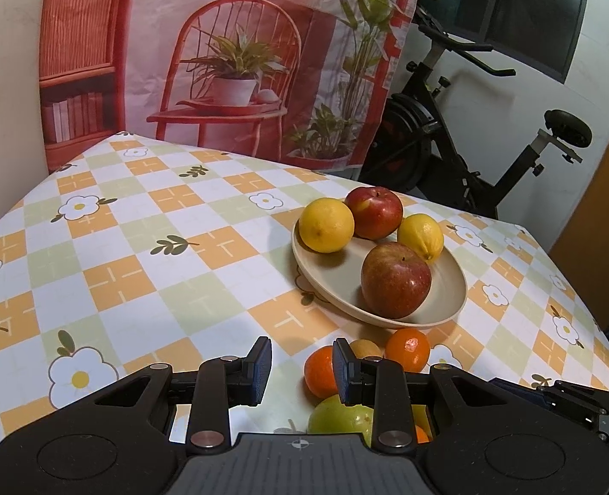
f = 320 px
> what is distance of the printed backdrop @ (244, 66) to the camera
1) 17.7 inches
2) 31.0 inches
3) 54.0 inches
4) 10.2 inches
2)
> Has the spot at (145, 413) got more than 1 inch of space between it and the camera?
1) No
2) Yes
2)
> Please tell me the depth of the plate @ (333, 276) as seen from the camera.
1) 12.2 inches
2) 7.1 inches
1)
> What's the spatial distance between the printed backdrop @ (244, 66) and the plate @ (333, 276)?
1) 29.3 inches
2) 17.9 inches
1)
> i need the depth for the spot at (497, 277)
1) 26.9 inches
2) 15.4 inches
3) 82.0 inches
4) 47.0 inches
2)
